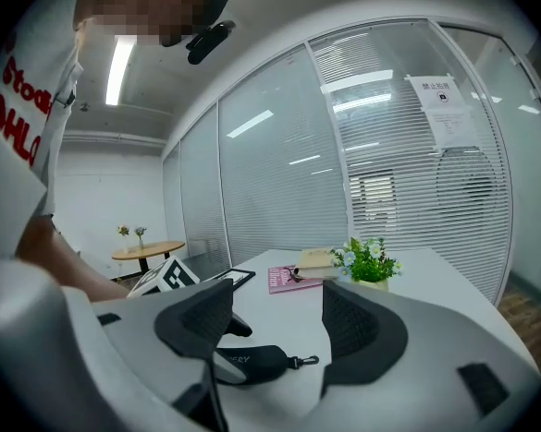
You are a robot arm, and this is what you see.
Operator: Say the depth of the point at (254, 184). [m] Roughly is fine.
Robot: 1.08m
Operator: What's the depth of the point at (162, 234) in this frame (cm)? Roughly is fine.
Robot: 260cm
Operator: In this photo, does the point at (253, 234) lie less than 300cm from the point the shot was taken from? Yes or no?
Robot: yes
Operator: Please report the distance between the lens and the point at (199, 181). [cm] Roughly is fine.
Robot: 160cm
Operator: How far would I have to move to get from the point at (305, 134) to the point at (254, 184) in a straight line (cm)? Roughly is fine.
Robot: 52cm
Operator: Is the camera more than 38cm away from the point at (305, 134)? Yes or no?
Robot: yes
